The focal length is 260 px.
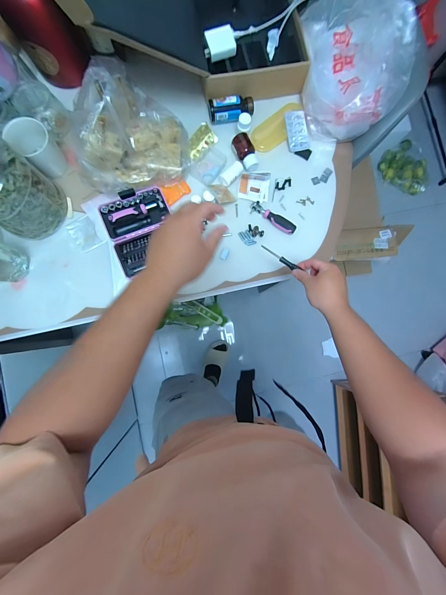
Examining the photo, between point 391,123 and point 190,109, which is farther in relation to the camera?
point 190,109

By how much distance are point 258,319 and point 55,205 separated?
3.478ft

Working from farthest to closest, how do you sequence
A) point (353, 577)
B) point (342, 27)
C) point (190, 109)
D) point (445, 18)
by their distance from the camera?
point (445, 18) → point (190, 109) → point (342, 27) → point (353, 577)

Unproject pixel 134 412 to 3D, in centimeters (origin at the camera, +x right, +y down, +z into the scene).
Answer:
(-39.3, 51.7, 119.0)

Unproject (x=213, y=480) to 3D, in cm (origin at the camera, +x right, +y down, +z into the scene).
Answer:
(-0.7, 15.5, 22.1)

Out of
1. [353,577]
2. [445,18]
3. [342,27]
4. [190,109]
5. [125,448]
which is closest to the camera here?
[353,577]

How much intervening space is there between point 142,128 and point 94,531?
0.679 meters

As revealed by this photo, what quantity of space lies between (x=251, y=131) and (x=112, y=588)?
78.4 cm

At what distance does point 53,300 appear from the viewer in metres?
0.631

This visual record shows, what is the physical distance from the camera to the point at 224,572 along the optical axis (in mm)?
153

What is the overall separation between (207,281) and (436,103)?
1.730 metres

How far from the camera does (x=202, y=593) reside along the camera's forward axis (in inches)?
5.67

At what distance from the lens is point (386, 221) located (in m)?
1.541

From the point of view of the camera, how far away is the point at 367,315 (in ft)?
4.958

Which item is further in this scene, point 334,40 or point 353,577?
point 334,40

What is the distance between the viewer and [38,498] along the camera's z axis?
0.193 m

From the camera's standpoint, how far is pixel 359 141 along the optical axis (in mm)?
659

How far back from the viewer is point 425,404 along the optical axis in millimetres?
293

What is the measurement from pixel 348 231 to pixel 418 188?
643mm

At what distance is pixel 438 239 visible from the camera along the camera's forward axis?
4.744ft

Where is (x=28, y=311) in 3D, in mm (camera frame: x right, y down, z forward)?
(-442, 31, 619)

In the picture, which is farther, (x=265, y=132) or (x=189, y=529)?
(x=265, y=132)

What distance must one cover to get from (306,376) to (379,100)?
114.2cm
